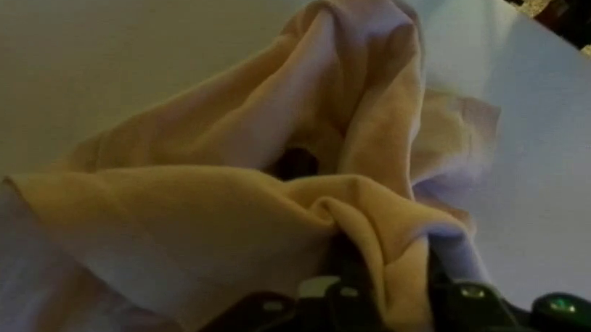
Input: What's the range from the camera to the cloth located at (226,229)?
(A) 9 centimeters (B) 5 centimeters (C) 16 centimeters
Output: (C) 16 centimeters
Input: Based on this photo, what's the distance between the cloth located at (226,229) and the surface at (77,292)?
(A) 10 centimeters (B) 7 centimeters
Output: (B) 7 centimeters
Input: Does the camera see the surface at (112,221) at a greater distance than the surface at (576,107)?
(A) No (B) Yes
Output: (A) No
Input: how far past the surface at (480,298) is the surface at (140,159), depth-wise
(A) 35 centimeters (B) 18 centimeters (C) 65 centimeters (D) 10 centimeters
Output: (D) 10 centimeters
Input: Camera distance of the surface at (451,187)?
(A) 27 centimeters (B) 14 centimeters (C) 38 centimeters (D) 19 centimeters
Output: (A) 27 centimeters
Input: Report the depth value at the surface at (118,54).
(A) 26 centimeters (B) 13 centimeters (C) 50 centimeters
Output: (A) 26 centimeters
